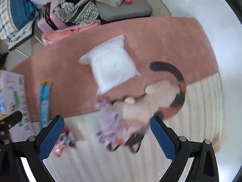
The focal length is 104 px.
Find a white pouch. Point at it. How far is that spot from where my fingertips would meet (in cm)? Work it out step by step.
Where the fingertips would meet: pixel (107, 115), depth ≈ 12.9 cm
White pouch: pixel (111, 66), depth ≈ 23.0 cm
Forward = object depth − fingertip depth = 23.0 − 12.9 = 10.1 cm
Right of the fingertips ≈ 0.9 cm
Down from the fingertips ≈ -8.1 cm
Straight-line distance = √(forward² + right² + down²) = √(10.1² + 0.9² + (-8.1)²) = 13.0 cm
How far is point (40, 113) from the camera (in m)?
0.27
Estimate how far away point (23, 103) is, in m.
0.27
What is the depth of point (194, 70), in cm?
25.6
